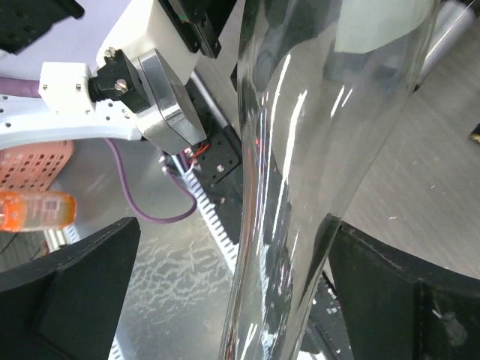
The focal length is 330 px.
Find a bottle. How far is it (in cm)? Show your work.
Position in the image: (18, 211)
Opposite edges: (18, 191), (18, 231)
Span in pixels = 231 - 191 = 40 px
Actual span ≈ 8.1 cm
Distance from the camera = focal length × actual span / span in pixels = 330 × 8.1 / 40 = 66.8 cm
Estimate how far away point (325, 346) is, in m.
0.442
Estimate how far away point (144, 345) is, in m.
0.624
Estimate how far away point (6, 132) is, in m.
0.360
